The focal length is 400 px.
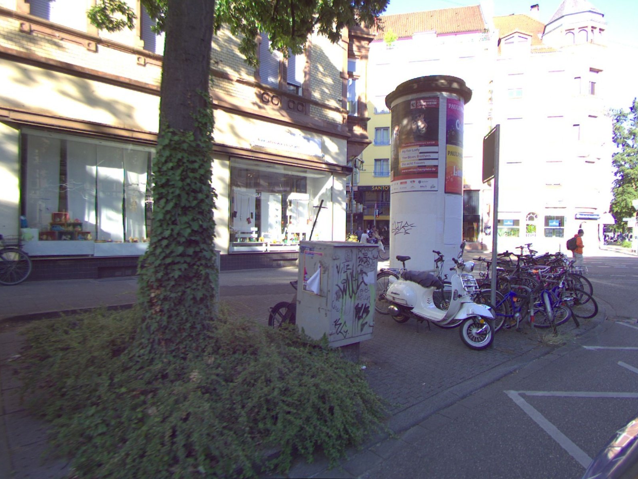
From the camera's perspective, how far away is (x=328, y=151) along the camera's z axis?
45.3 ft

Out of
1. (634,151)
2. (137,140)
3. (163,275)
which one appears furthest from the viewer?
(634,151)

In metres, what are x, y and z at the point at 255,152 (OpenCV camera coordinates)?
(-1.87, -2.45, 11.51)

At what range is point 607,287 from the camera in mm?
11196

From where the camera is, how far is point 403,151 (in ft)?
24.7

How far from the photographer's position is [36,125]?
8084 millimetres

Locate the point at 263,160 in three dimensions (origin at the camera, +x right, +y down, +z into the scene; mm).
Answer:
(-1693, -2306, 12011)

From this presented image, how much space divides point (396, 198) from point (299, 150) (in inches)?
232

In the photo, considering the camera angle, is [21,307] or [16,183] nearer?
[21,307]

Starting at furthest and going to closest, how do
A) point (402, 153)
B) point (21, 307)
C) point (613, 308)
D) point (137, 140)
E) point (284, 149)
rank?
1. point (284, 149)
2. point (137, 140)
3. point (613, 308)
4. point (402, 153)
5. point (21, 307)

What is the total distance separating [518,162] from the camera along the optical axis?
1301 inches

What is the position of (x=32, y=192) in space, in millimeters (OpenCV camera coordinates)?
(-6329, -983, 8593)

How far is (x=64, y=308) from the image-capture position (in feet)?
19.6

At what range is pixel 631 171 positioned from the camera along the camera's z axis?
56.0 meters

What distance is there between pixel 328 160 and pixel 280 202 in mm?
2837

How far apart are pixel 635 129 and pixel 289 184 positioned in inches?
2325

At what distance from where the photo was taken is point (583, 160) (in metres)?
31.8

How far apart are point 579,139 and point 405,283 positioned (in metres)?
33.2

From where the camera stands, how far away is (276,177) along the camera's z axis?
1691cm

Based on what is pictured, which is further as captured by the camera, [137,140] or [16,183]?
[137,140]

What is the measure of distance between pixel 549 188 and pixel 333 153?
84.9 feet

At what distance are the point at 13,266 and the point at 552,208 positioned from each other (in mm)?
35527

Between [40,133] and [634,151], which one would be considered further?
[634,151]
